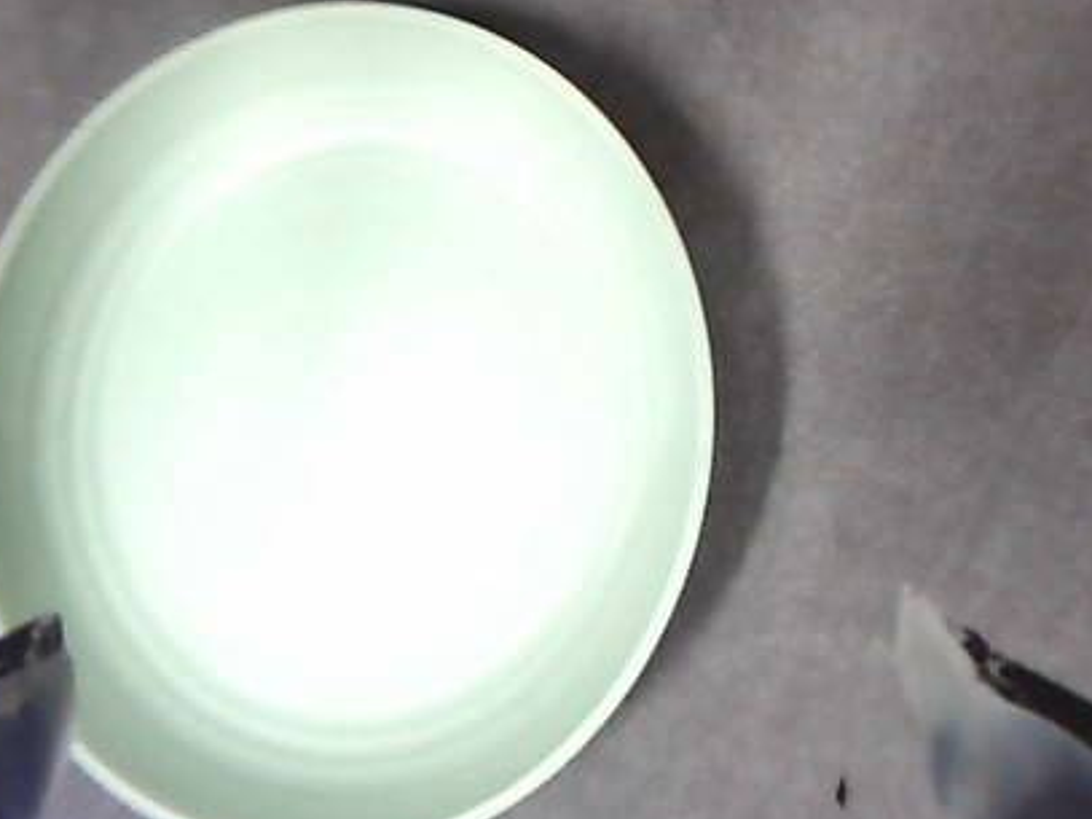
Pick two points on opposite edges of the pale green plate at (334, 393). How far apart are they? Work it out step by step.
Physical size ~ 19.8 cm
Edge pixels: (113, 95), (563, 763)
Size in pixels = sqrt((563 - 113)**2 + (763 - 95)**2) = 805 px
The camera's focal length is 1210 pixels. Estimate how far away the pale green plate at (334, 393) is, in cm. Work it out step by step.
Depth = focal length * physical size / size in pixels = 1210 * 19.8 / 805 = 29.8 cm
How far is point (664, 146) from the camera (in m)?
0.283
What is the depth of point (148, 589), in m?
0.316
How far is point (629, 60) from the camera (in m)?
0.288
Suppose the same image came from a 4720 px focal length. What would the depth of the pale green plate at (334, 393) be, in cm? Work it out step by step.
Depth = focal length * physical size / size in pixels = 4720 * 19.8 / 805 = 116.1 cm
